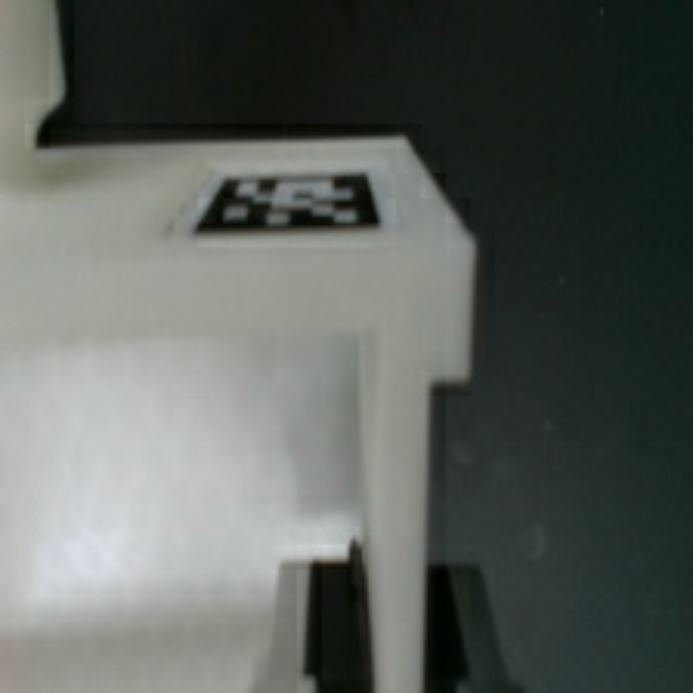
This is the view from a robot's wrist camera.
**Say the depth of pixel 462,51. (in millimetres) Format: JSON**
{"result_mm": 141}

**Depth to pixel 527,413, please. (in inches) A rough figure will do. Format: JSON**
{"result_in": 6}

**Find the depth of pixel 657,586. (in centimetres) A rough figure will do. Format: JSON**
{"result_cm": 17}

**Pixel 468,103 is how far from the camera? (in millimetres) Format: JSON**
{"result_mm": 143}

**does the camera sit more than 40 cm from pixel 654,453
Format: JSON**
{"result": false}

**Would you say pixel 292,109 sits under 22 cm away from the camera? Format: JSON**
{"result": true}

